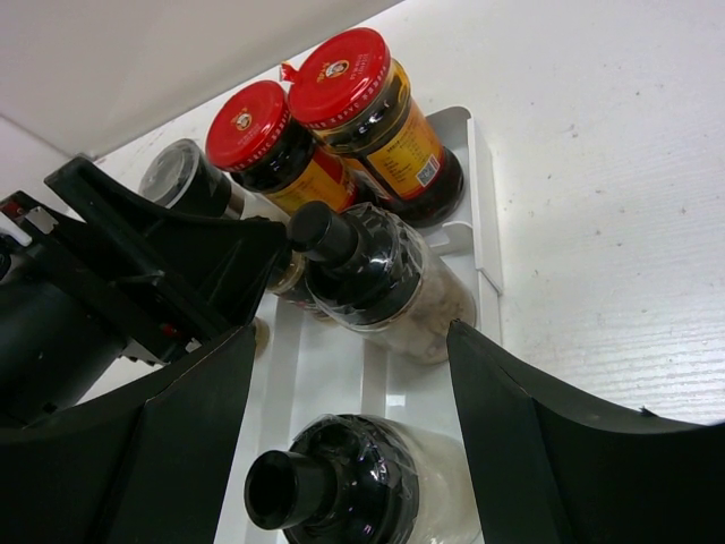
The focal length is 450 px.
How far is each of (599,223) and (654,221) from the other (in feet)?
0.095

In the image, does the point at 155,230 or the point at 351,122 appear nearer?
the point at 155,230

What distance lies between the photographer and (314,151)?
292 millimetres

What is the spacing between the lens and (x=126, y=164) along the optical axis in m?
0.691

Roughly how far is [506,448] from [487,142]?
30.0 centimetres

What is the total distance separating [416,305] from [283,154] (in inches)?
5.07

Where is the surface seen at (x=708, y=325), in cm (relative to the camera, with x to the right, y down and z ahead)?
(17.8, 2.6, 22.8)

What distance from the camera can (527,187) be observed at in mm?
314

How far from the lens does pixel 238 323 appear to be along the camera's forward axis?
213 millimetres

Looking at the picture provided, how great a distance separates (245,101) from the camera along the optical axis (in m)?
0.288

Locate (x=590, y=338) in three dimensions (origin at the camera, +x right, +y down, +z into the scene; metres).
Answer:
(0.130, 0.036, 0.254)

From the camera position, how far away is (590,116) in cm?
31.0

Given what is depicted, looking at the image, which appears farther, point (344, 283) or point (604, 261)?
point (604, 261)

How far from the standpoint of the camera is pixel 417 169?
28.8 centimetres

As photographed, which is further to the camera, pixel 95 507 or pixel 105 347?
pixel 105 347

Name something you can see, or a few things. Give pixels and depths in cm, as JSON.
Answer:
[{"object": "pale-filled jar", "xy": [340, 487], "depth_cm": 16.4}]

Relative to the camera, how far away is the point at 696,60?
0.287 meters

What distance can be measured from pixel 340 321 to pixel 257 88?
0.164 metres
